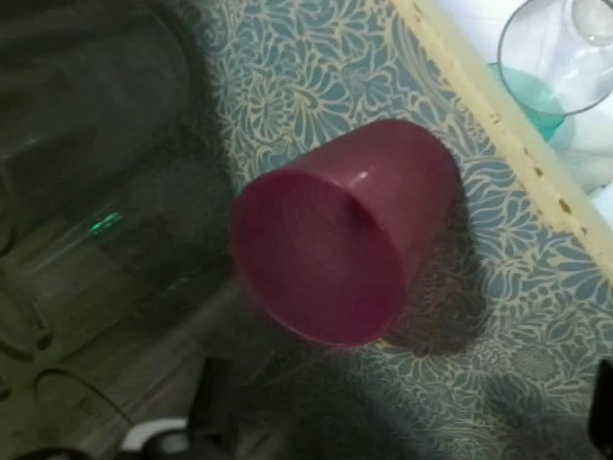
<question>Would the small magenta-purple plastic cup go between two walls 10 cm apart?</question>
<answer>Yes.</answer>
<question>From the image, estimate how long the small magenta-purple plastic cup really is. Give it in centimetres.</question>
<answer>Approx. 10.1 cm.</answer>
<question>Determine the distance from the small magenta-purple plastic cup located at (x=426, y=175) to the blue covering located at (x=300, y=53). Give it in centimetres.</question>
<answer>Approx. 9.0 cm.</answer>
